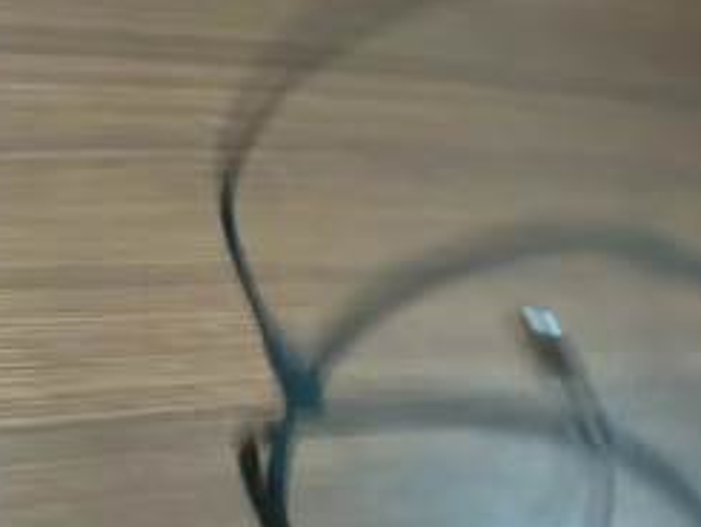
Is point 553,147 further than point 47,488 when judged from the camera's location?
Yes

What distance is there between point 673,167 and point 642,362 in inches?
4.54

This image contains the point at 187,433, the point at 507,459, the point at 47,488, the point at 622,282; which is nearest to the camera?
the point at 47,488

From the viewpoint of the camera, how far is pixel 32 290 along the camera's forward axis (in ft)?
1.15

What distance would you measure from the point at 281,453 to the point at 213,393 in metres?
0.04

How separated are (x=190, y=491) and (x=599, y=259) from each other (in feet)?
0.78

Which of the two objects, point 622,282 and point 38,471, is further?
point 622,282

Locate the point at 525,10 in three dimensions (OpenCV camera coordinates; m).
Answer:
(0.090, -0.132, 0.503)

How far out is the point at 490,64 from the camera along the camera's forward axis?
48.3 centimetres

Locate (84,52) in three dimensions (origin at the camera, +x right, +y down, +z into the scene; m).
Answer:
(-0.113, -0.088, 0.390)

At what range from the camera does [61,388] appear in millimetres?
343

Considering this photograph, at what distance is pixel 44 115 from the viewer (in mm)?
374

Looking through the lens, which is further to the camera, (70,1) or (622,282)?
(622,282)

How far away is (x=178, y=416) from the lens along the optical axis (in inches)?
14.12

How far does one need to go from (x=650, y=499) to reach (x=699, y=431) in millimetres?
49

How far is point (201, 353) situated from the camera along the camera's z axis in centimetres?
37.1

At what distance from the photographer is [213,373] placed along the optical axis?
370 mm

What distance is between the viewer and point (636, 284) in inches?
18.78

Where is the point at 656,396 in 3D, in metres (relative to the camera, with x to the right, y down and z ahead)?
(0.149, 0.066, 0.461)

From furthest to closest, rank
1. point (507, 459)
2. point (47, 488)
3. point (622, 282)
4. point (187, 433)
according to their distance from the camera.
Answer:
point (622, 282) → point (507, 459) → point (187, 433) → point (47, 488)

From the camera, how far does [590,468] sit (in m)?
0.43

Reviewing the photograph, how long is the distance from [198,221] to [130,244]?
0.104 ft

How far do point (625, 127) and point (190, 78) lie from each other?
0.24 meters
